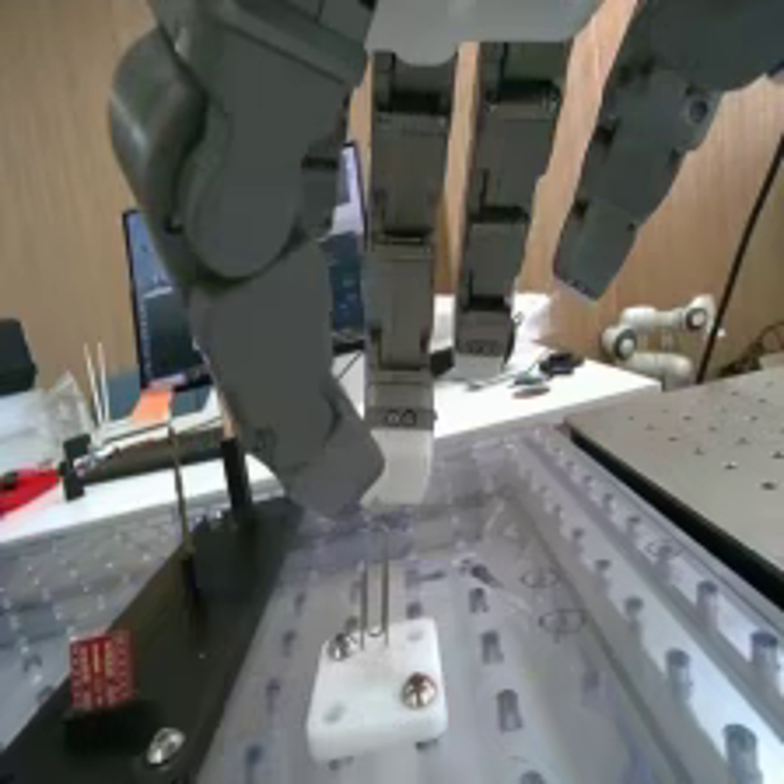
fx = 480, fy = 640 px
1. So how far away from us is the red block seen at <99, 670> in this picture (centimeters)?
The depth is 15.0 cm.
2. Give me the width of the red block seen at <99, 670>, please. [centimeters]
I'd put it at 1.9 cm.
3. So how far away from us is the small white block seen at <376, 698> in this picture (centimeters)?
The small white block seen at <376, 698> sits about 13.7 cm away.
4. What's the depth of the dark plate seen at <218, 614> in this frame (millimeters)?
The dark plate seen at <218, 614> sits about 198 mm away.
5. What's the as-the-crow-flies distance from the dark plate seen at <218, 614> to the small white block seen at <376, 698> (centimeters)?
9.1 cm
